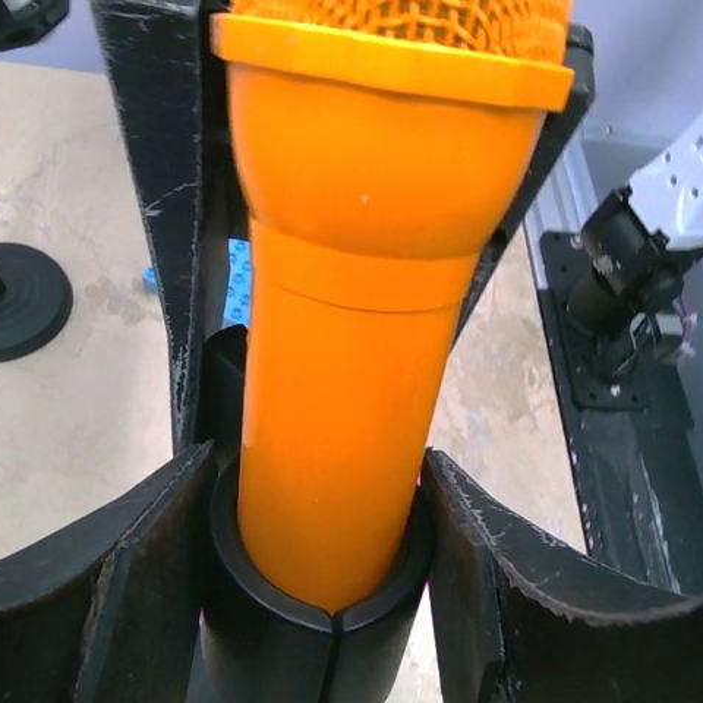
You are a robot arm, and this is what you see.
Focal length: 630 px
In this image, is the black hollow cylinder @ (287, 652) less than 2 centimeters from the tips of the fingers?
Nope.
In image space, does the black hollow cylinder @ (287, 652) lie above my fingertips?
Nope.
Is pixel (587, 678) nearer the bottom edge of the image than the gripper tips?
Yep.
